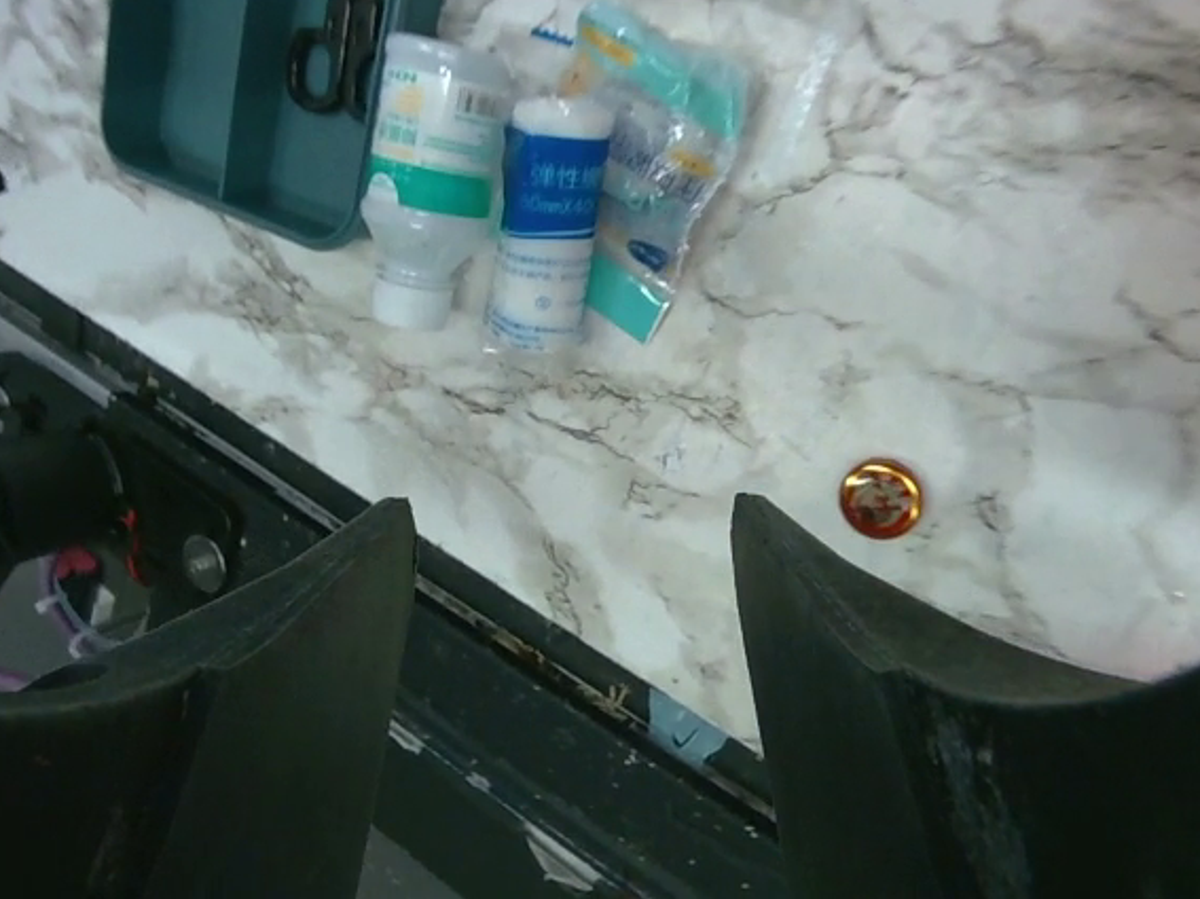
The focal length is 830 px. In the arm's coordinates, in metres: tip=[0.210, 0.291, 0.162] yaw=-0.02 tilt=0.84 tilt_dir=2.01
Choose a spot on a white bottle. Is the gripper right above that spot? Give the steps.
White bottle: at (432, 199)
Where the gripper would land: (783, 406)
Gap right in the image ≈ -0.110 m
Gap up in the image ≈ 0.070 m
Image right, in the arm's axes = (cos(yaw), sin(yaw)) = (cos(-0.02), sin(-0.02)) = (1.000, -0.020)
Image up, in the arm's axes = (-sin(yaw), cos(yaw)) = (0.020, 1.000)
Move = gap right · image right + gap up · image up = -0.110 · (1.000, -0.020) + 0.070 · (0.020, 1.000) = (-0.109, 0.072) m
Target = tip + move = (0.210, 0.291) + (-0.109, 0.072) = (0.101, 0.363) m
Length of the move = √((-0.109)² + 0.072²) = 0.131 m
Lined up (within 0.02 m)? 0.131 ≥ 0.02, so no
